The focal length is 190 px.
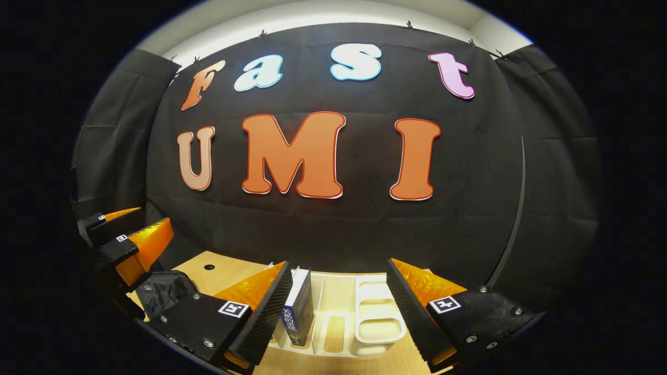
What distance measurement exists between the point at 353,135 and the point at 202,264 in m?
0.901

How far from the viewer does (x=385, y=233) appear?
0.613 metres

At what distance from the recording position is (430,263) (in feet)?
2.062

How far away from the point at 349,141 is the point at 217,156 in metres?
0.515

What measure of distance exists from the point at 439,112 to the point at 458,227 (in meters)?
0.490

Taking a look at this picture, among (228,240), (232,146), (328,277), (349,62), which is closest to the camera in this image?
(328,277)

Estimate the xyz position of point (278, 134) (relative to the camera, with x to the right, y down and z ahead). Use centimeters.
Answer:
(-18.1, -19.8, 56.1)

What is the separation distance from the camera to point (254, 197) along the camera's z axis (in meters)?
0.629

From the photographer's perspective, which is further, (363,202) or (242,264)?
(242,264)

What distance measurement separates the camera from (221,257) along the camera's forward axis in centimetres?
72.6

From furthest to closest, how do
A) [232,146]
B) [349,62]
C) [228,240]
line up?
[228,240], [232,146], [349,62]

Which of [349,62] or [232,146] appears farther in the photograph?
[232,146]

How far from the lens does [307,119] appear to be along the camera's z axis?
54.0cm

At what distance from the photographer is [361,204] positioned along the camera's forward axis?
0.592m

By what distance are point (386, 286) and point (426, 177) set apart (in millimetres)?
400

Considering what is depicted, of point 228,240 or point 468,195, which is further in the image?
point 228,240

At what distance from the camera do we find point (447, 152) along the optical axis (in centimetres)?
51.8

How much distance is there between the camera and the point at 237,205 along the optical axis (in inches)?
25.49

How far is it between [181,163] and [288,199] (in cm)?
59.7

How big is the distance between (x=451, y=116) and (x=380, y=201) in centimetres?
43.1

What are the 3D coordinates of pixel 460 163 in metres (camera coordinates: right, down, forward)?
(0.448, -0.097, 0.521)

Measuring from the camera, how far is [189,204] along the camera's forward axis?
2.227 ft

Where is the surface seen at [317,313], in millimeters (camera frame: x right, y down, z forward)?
(-48, 419, 411)
